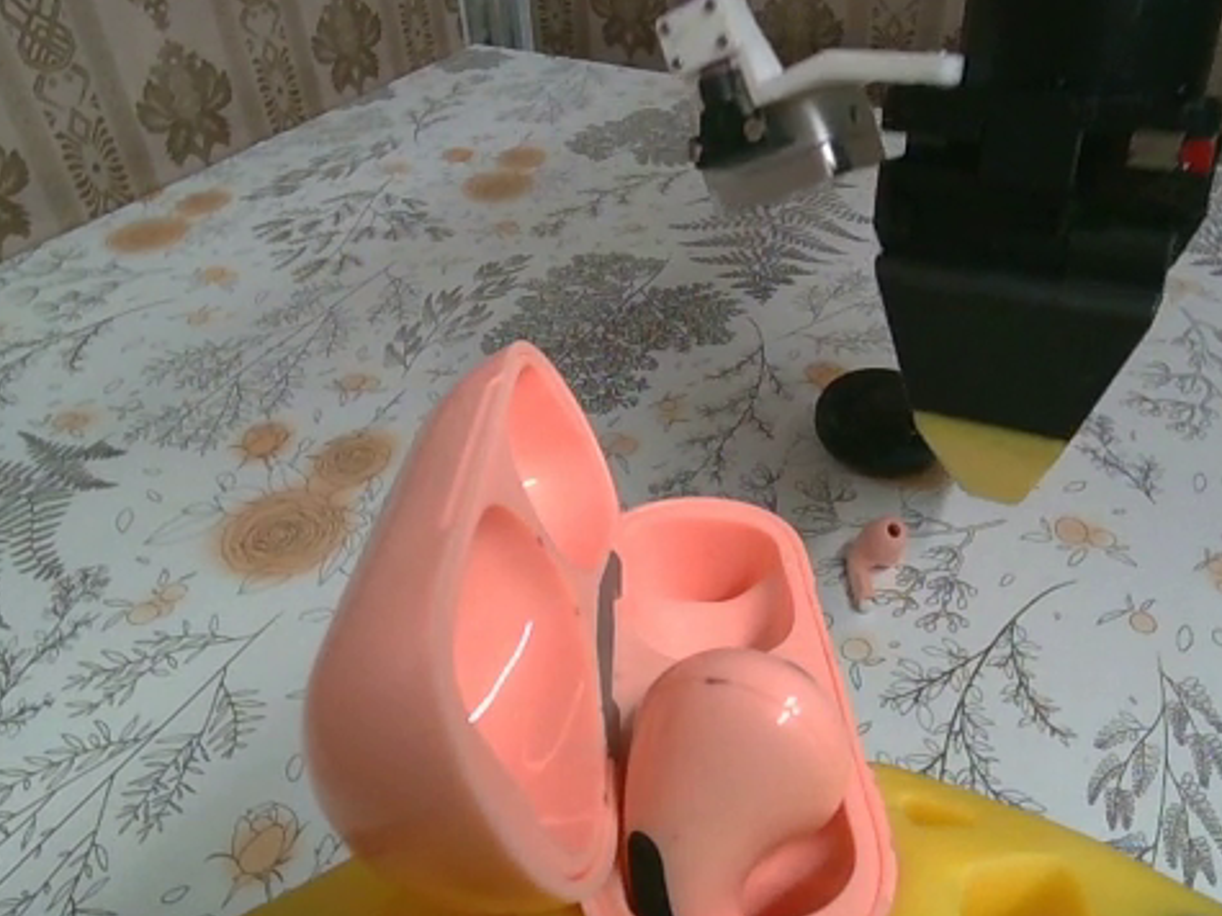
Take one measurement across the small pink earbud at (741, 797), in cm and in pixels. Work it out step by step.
True size ≈ 1.4 cm
Endpoints: (626, 774), (832, 816)
Size in the image = sqrt((832 - 626)^2 + (816 - 774)^2) = 210 px
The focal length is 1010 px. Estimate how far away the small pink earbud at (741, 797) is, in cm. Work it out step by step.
Distance from the camera = focal length * true size / size in the image = 1010 * 1.4 / 210 = 6.7 cm
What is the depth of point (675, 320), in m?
0.446
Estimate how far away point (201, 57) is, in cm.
60.3
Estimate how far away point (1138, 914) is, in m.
0.061
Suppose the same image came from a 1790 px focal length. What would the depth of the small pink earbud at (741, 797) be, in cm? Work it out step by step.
Distance from the camera = focal length * true size / size in the image = 1790 * 1.4 / 210 = 11.9 cm
